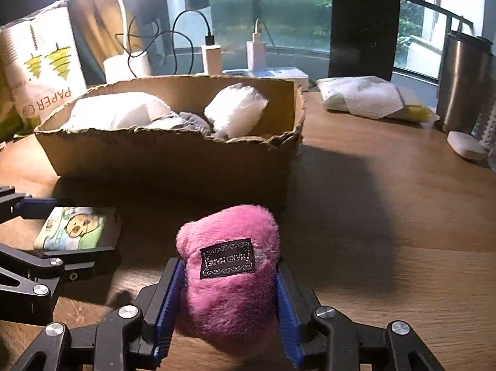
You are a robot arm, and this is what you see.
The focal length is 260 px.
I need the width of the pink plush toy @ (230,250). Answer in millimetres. I'd put it at 37 millimetres.
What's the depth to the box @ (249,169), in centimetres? 17.1 centimetres.
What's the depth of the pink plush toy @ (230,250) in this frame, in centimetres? It's about 11.0 centimetres away.
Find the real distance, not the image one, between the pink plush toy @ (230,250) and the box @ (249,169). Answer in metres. About 0.075 metres apart.
